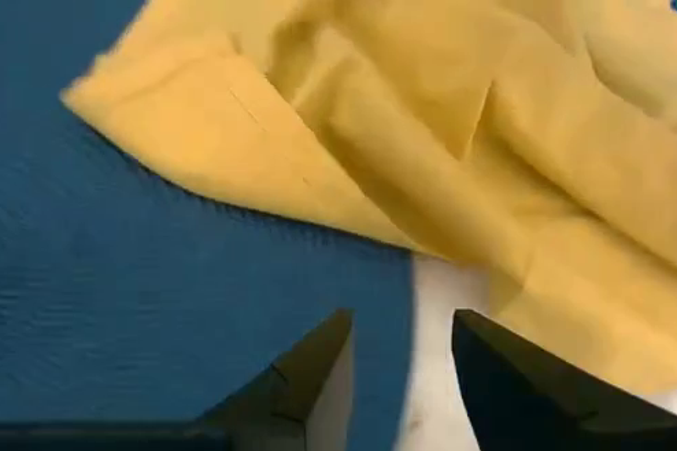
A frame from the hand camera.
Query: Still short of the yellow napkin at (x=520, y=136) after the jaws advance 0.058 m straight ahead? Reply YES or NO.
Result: YES
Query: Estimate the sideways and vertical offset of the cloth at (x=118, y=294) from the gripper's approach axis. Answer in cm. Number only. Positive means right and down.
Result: (-10.9, 2.3)
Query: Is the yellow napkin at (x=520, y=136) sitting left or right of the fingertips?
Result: right
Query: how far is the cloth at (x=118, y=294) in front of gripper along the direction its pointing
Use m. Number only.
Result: 0.064
